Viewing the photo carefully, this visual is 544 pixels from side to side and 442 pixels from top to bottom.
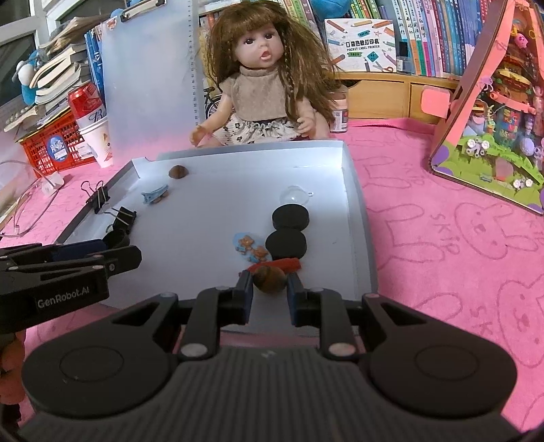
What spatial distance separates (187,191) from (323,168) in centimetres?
16.3

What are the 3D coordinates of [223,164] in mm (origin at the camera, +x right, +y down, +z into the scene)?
(-57, -65, 309)

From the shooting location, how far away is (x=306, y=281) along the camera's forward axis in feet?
0.584

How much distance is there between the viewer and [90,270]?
113 mm

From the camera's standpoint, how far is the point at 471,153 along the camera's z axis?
8.46 inches

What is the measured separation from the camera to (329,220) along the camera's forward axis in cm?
22.3

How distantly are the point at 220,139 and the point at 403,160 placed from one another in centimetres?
26.4

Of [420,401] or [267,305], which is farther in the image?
[267,305]

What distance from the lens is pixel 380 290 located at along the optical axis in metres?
0.163

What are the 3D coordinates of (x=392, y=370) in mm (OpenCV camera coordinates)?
(28, 35, 45)

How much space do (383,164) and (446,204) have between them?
3.89 inches

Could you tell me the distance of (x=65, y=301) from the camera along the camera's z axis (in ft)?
0.304

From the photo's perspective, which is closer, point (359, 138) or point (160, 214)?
point (160, 214)

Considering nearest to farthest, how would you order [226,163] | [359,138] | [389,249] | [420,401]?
[420,401], [389,249], [226,163], [359,138]

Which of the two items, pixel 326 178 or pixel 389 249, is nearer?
pixel 389 249

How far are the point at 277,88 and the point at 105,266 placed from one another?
302 millimetres

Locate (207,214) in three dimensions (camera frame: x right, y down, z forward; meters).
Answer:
(-0.062, -0.002, 0.252)

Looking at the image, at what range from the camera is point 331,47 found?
1.102 ft

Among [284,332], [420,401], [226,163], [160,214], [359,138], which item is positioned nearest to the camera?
[420,401]

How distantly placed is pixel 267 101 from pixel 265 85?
0.97 inches

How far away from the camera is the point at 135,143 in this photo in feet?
1.340

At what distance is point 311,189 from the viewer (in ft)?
0.856

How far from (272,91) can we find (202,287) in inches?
10.82
